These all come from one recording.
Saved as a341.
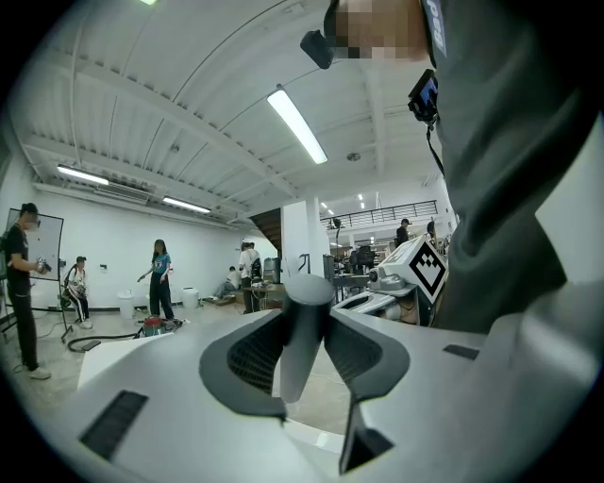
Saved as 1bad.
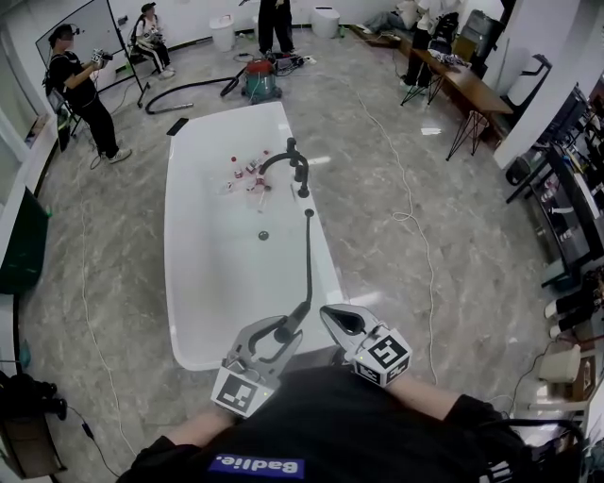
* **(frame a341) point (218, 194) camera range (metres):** 3.28
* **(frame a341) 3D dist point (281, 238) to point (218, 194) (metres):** 2.54
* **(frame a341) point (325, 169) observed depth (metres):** 2.68
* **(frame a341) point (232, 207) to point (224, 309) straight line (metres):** 2.80
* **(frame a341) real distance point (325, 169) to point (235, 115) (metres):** 1.86
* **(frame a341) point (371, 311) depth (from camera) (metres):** 0.16
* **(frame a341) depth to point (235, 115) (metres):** 1.34
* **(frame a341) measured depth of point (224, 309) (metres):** 3.31
